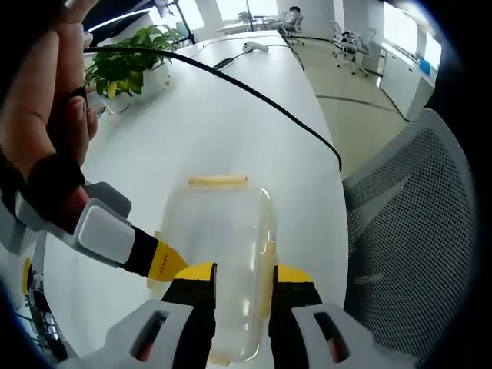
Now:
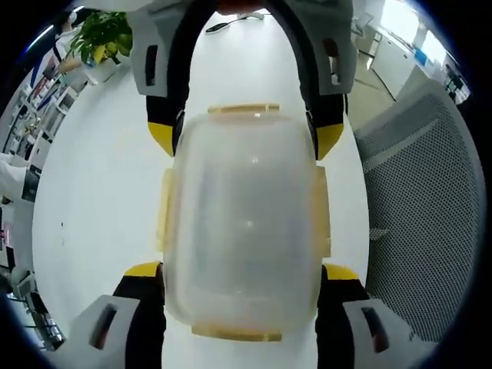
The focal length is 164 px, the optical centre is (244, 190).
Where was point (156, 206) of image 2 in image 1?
hidden
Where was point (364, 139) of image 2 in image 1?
[356, 186]
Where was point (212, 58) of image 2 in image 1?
[213, 103]
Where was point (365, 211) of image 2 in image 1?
[345, 263]
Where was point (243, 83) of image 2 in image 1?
[237, 134]
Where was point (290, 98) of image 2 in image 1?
[280, 150]
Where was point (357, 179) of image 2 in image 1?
[340, 232]
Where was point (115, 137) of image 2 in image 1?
[127, 178]
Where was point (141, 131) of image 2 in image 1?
[148, 178]
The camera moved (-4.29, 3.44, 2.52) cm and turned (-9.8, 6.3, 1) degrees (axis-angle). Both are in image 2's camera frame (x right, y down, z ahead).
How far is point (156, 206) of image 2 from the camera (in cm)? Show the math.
Same point in image 1: hidden, so can't triangulate
Depth ≈ 18.5 cm
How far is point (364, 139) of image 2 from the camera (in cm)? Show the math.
Same point in image 1: (356, 186)
Lens distortion: too large to triangulate
Depth ≈ 18.2 cm
